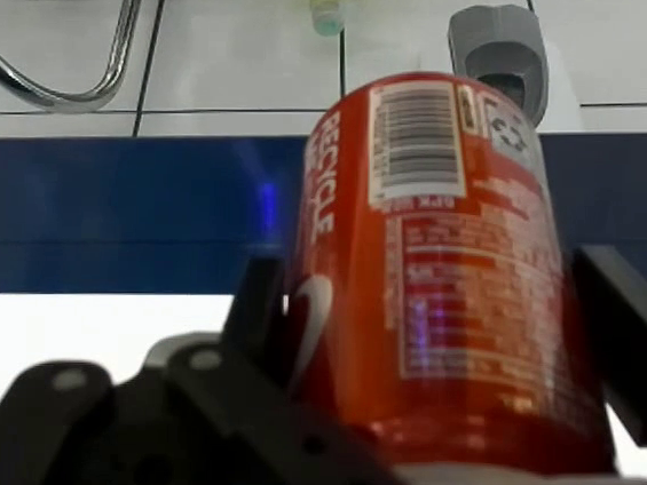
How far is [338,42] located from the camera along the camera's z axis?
0.885 m

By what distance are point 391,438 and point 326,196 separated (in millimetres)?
55

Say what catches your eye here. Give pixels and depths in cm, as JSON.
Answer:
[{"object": "soap dispenser", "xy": [499, 46], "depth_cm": 69.3}]

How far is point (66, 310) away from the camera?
0.279 m

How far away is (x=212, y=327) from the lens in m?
0.287

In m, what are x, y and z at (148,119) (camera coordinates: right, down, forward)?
(-0.173, -0.121, 0.810)

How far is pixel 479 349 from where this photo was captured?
0.129 m

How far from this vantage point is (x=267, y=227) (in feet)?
0.957

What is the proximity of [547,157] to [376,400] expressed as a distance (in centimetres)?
20.8

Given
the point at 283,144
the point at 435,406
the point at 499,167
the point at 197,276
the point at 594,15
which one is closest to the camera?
the point at 435,406

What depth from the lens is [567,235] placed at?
11.35 inches

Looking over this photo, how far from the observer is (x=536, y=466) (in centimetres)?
12.2

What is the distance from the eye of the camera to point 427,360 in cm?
12.8

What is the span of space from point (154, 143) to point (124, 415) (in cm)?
21.5

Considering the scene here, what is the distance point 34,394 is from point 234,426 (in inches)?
1.20

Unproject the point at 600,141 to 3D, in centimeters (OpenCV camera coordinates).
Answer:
(10.3, -3.8, 31.7)

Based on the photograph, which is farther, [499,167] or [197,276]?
[197,276]

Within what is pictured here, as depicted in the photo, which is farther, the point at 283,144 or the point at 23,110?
the point at 23,110
